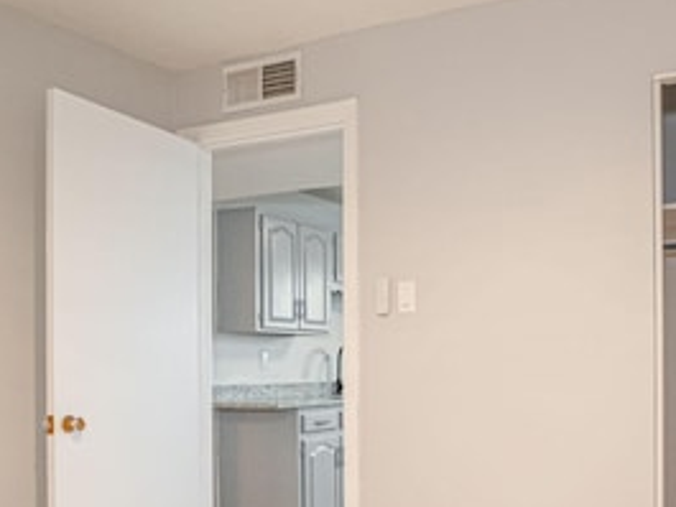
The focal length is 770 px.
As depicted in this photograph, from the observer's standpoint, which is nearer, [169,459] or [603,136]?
[603,136]

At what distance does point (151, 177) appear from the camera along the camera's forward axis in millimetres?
3345

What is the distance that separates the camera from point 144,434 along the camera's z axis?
10.4ft

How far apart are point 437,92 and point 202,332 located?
1484mm

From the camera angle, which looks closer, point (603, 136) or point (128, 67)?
point (603, 136)

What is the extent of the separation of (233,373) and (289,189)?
156 cm

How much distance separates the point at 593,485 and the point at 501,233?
96cm

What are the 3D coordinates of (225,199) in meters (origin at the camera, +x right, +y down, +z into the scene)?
(-0.72, -0.33, 5.53)

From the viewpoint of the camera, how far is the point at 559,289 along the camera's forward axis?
8.62 feet

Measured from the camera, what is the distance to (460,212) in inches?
114

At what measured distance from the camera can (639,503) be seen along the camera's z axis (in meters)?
2.37

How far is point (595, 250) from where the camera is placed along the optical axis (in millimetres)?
2568

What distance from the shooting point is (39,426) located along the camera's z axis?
313 centimetres

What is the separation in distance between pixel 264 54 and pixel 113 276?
1132mm

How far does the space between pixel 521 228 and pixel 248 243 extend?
309 centimetres

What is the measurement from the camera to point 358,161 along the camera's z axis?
3.15 m

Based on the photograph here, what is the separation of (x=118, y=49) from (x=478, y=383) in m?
2.10

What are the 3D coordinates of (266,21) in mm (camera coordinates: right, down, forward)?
(-245, -869, 3216)

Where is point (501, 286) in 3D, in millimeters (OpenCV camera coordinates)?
(598, 121, 2754)

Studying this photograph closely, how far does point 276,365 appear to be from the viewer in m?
6.09

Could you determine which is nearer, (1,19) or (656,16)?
(656,16)
